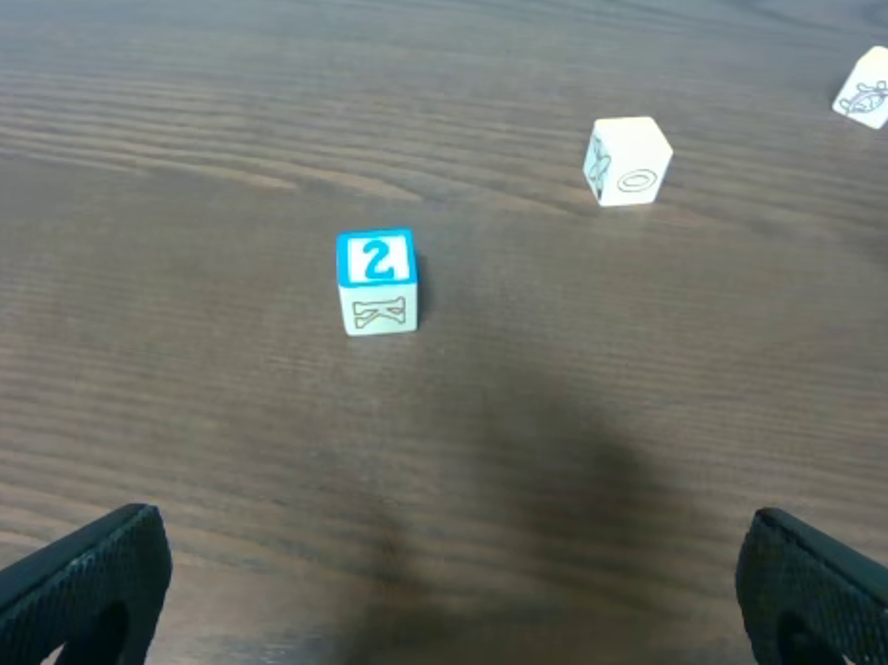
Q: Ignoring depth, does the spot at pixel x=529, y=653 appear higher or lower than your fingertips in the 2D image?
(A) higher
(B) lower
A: (B)
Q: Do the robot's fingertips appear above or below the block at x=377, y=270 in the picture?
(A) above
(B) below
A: (B)
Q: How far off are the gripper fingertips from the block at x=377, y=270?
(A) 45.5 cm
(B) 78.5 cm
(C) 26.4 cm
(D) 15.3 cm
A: (D)
